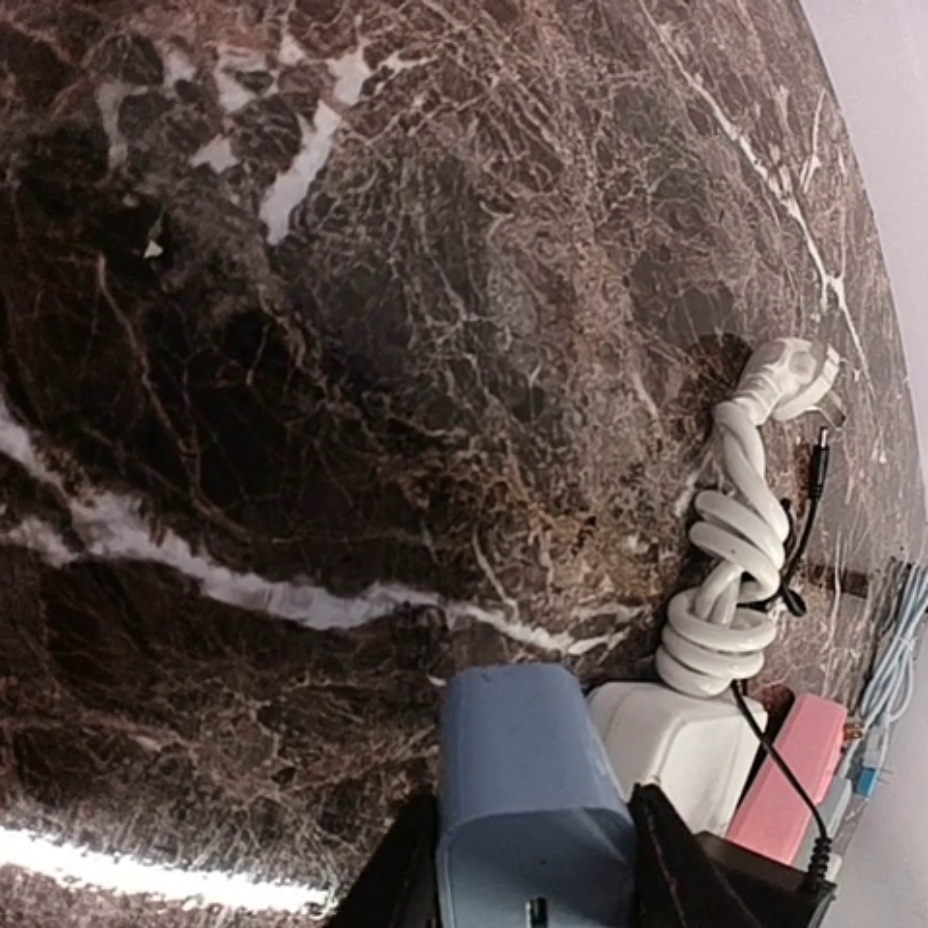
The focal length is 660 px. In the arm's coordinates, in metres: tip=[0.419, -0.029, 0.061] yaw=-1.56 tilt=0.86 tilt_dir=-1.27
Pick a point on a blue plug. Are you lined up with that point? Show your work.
Blue plug: pixel (526, 805)
Going straight down, the gripper lands at: (364, 713)
Gap right in the picture ≈ -0.011 m, ignoring height (the point only appears right of the landing spot because of the viewpoint)
Gap up in the picture ≈ 0.014 m, ignoring height (the point only appears below the landing spot because of the viewpoint)
Picture right, in the arm's axes = (cos(yaw), sin(yaw)) = (cos(-1.56), sin(-1.56)) = (0.011, -1.000)
Picture up, in the arm's axes = (-sin(yaw), cos(yaw)) = (1.000, 0.011)
Move = gap right * picture right + gap up * picture up = -0.011 * (0.011, -1.000) + 0.014 * (1.000, 0.011) = (0.014, 0.011) m
New position = tip + move = (0.419, -0.029) + (0.014, 0.011) = (0.433, -0.018) m
Distance to move = sqrt(0.014^2 + 0.011^2) = 0.018 m
Lined up (within 0.02 m)? 0.018 < 0.02, so yes
